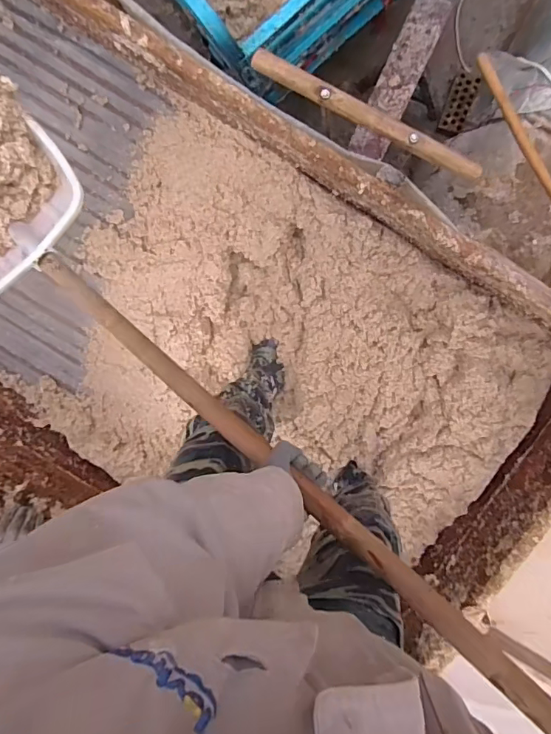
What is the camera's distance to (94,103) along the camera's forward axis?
4.160 feet

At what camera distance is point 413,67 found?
1.453 m

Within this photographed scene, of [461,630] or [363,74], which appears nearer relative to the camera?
[461,630]

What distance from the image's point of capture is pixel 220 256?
119.4 cm

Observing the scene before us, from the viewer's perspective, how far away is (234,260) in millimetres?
1249

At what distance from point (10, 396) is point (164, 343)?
505 mm

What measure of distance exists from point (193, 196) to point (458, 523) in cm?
107.9

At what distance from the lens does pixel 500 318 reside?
1.145 m

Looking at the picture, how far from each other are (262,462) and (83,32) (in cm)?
122.3

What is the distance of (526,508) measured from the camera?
104.8 cm

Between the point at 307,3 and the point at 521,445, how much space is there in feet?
4.091

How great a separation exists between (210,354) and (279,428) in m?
0.260

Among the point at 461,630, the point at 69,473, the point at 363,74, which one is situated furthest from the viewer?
the point at 363,74

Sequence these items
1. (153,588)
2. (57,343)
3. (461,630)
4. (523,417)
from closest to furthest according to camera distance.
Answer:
(153,588) → (461,630) → (523,417) → (57,343)

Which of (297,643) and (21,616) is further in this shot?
(297,643)

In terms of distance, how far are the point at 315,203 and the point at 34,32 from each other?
0.889 meters

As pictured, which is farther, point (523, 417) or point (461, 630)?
point (523, 417)

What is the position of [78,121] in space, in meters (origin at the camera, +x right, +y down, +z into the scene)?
(-0.525, -0.660, 1.288)

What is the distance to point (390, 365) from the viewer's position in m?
1.204

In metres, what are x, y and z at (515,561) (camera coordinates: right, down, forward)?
(0.502, 0.400, 1.036)

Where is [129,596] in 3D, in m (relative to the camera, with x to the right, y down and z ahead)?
(-0.076, 0.120, 0.282)

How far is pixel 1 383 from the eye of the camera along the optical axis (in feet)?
4.766

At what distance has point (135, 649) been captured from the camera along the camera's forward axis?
0.242m
